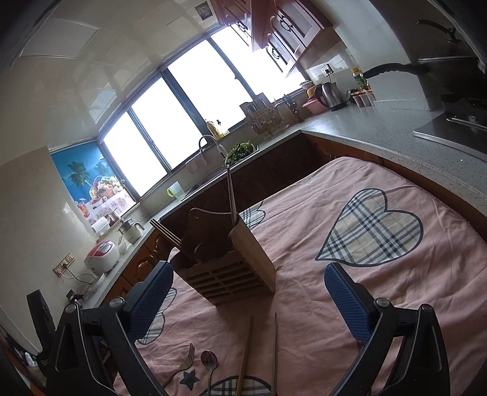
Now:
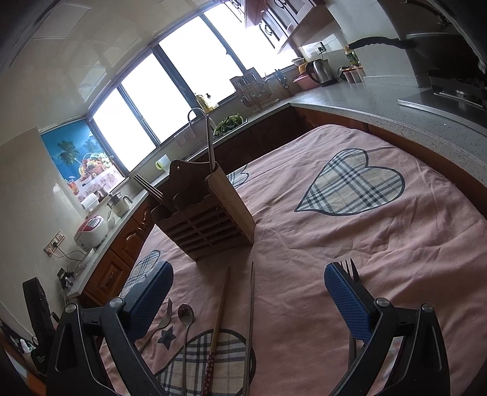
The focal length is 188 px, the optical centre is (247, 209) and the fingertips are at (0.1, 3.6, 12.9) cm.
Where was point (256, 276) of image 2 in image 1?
[279, 327]
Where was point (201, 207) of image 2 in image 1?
[224, 262]
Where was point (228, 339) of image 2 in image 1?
[253, 385]
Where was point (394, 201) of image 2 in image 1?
[413, 251]
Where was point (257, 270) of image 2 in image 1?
[280, 321]
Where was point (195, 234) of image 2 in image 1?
[216, 284]
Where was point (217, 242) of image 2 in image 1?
[238, 291]
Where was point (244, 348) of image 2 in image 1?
[269, 393]
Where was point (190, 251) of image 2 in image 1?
[211, 297]
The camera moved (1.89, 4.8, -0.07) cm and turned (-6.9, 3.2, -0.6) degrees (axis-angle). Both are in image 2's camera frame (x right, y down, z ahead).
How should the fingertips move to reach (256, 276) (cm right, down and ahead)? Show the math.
Same point in image 1: (279, 327)
Lens distortion: too large to triangulate
Depth by eye ≈ 25.2 cm
Right of the camera ≈ 1.3 cm
Down from the camera ≈ 9.4 cm
From the fingertips = (right, down, depth) − fingertips = (1.3, 9.4, 25.2) − (0.1, 3.6, 12.9) = (1.2, 5.8, 12.3) cm
Would closing now pinch that exact spot? no
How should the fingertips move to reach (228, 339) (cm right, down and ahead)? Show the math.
Same point in image 1: (253, 385)
Lens distortion: too large to triangulate
Depth by eye ≈ 19.0 cm
Right of the camera ≈ -2.4 cm
Down from the camera ≈ 16.0 cm
From the fingertips = (right, down, depth) − fingertips = (-2.4, 16.0, 19.0) − (0.1, 3.6, 12.9) = (-2.5, 12.4, 6.1) cm
Would closing now pinch that exact spot? no
